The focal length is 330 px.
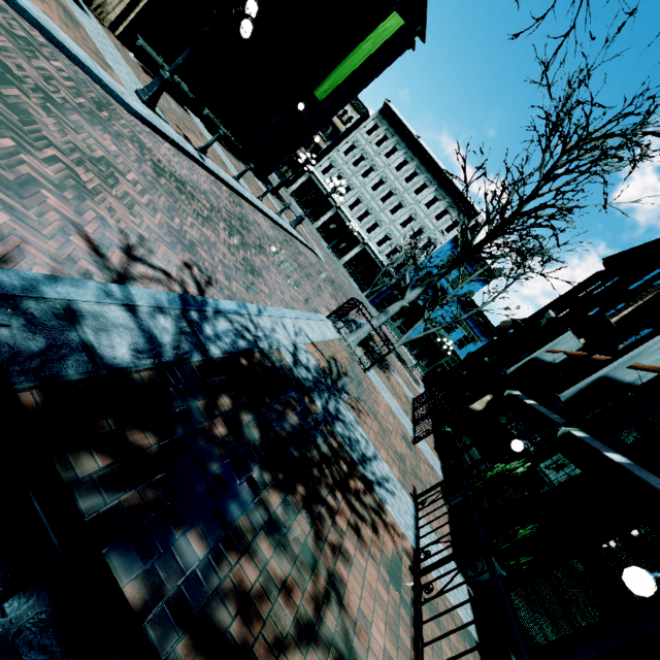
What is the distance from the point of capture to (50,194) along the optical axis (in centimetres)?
326

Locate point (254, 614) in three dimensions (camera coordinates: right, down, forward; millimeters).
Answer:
(-494, 1851, 2150)

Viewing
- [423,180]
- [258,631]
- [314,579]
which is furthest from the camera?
[423,180]

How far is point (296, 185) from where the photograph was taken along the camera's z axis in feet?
119

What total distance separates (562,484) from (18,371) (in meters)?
9.46

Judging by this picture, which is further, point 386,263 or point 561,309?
point 386,263

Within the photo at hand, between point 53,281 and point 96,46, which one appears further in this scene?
point 96,46

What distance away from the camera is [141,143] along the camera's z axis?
6.49 meters

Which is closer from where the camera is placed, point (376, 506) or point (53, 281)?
point (53, 281)

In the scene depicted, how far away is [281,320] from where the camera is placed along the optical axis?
634 centimetres

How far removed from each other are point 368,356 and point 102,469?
33.4ft

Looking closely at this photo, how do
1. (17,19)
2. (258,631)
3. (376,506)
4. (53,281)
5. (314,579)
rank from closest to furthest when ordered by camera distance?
(258,631), (53,281), (314,579), (376,506), (17,19)

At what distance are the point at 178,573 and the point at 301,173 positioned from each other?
41522 mm

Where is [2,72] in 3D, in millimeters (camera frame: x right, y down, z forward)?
(-3903, -3067, 3934)

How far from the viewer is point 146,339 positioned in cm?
289

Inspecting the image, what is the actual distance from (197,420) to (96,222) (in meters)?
2.54

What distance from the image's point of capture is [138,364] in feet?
8.64

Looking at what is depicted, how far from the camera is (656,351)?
8289mm

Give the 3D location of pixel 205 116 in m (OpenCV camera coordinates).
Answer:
(-5.48, -9.44, 14.55)

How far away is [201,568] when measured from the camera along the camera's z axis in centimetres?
205

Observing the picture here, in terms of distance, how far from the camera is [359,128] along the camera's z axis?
34.5 meters

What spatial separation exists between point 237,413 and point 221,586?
1509 millimetres

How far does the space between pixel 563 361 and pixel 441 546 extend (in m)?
10.9
